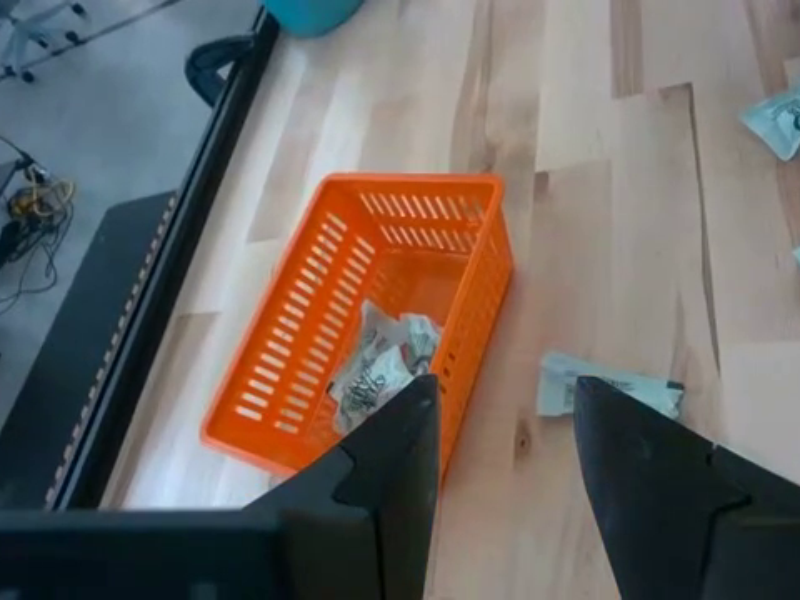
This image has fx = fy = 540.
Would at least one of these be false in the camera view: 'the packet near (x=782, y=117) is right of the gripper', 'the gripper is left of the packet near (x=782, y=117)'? no
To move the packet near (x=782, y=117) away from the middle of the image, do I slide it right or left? right
